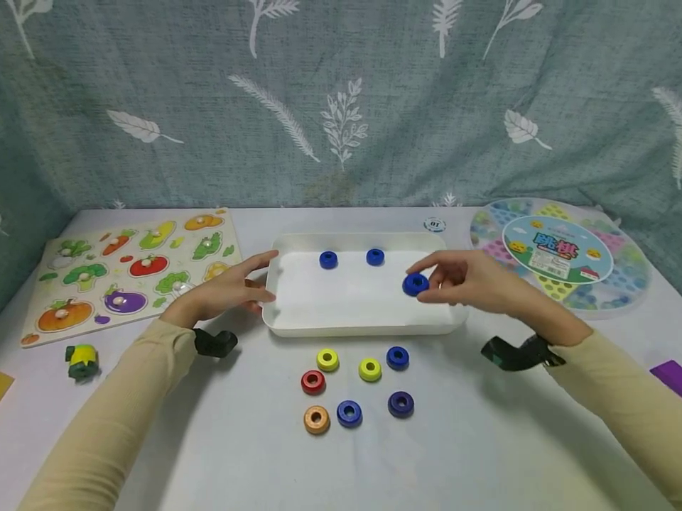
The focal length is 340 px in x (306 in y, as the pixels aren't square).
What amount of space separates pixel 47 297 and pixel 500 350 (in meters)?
0.60

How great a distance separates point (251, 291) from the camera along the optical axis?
0.43m

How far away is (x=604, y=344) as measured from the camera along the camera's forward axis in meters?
0.29

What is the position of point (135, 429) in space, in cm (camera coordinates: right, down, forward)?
(-17.6, 16.6, 29.2)

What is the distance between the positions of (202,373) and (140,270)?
223mm

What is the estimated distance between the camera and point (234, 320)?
46.7cm

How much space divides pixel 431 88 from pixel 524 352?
42.7 cm

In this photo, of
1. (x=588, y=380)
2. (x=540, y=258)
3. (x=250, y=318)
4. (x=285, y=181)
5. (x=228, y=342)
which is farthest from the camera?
(x=285, y=181)

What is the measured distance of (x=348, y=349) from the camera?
0.45 m

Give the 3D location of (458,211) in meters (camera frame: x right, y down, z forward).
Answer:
(0.218, -0.091, 0.645)

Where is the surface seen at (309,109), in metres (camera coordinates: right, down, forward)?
(-0.049, -0.254, 0.538)

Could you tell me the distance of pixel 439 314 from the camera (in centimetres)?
48.8

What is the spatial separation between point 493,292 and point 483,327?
176 millimetres

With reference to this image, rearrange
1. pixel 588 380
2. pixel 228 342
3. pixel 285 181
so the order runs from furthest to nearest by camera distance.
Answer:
pixel 285 181, pixel 228 342, pixel 588 380

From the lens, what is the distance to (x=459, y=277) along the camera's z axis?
0.38 metres

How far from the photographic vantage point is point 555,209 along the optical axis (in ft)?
2.10

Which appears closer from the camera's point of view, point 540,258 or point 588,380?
point 588,380

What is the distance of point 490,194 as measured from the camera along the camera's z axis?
2.195 feet

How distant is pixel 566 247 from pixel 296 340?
0.47 metres

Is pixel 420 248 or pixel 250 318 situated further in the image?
pixel 420 248

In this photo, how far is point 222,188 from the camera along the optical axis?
0.62 m

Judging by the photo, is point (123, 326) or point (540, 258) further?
point (540, 258)

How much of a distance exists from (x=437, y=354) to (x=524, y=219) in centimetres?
34.3
